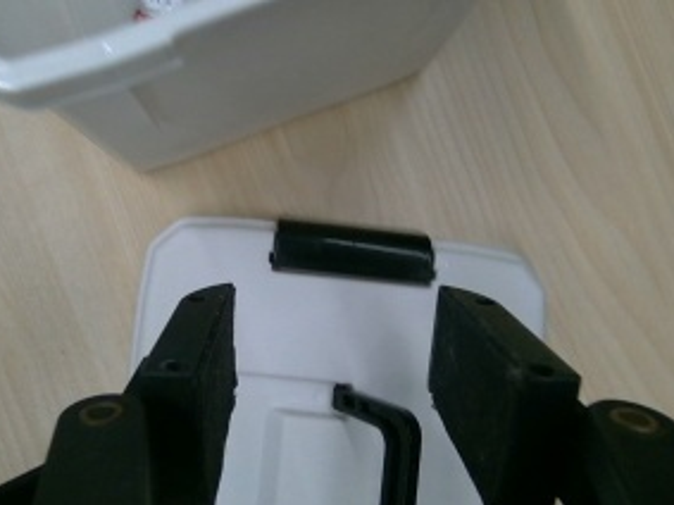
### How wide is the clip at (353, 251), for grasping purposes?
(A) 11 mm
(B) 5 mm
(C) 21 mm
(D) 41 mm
(C) 21 mm

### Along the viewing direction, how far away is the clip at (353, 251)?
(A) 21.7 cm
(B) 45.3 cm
(A) 21.7 cm

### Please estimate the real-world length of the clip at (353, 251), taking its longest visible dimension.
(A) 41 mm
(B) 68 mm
(B) 68 mm

